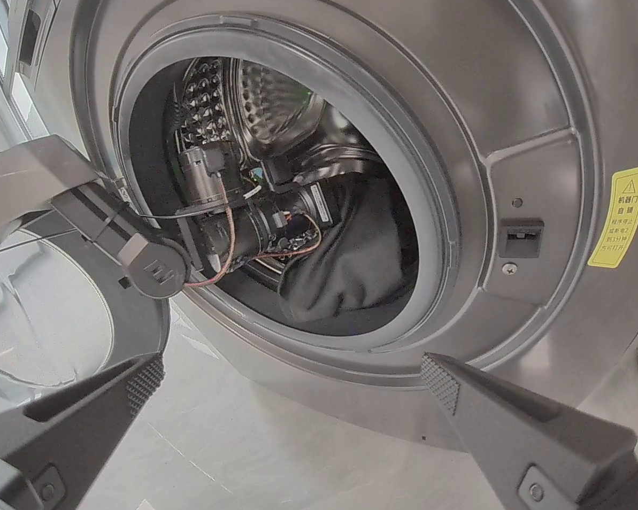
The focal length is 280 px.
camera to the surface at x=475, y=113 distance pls 10.0 centimeters
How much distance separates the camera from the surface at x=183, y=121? 24.9 centimeters
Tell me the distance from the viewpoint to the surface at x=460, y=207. 13.3 centimeters
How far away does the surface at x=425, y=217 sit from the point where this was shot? 14.1 centimeters
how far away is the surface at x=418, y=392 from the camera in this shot 28.2 centimeters
